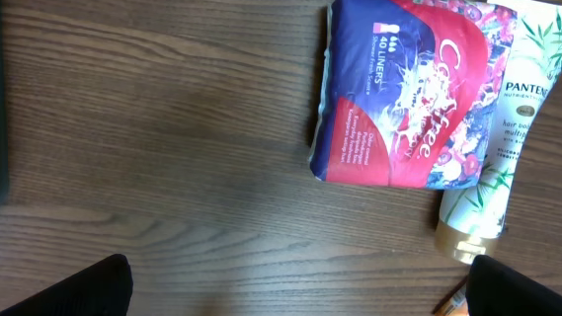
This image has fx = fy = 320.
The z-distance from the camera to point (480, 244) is 25.1 centimetres.
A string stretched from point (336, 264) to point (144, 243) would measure 18.4 centimetres.
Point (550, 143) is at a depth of 28.2 centimetres.
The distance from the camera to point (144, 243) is 30.6 centimetres.
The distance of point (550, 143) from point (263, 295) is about 30.8 centimetres.
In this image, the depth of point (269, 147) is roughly 28.3 centimetres.
